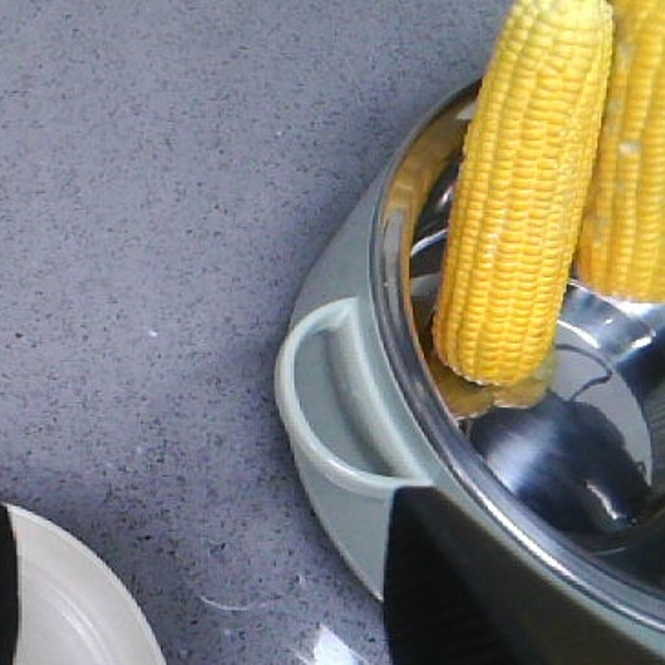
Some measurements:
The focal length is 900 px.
Query: How far would my fingertips travel in a straight line to get to the pale yellow corn cob @ column 649, row 223? Use a full sentence.
Result: Measured from the fingertips, the pale yellow corn cob @ column 649, row 223 is 0.286 meters away.
